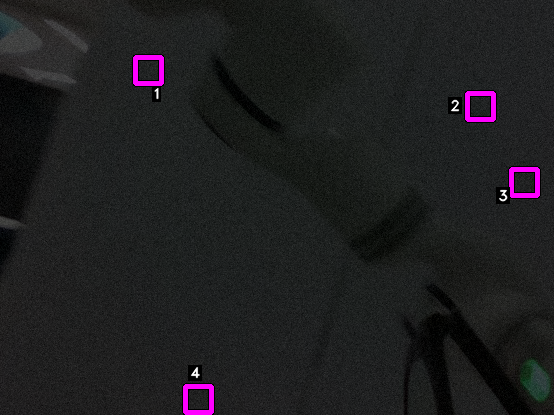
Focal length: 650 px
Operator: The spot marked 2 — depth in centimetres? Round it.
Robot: ~79 centimeters.
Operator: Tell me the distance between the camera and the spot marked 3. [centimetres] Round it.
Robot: ~78 centimeters.
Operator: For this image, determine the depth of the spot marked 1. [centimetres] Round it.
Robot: ~78 centimeters.
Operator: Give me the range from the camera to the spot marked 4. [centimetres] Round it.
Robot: ~76 centimeters.
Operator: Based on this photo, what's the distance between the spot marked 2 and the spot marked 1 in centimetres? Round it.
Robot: ~40 centimeters.
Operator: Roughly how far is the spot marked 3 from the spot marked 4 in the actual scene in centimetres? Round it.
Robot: ~46 centimeters.
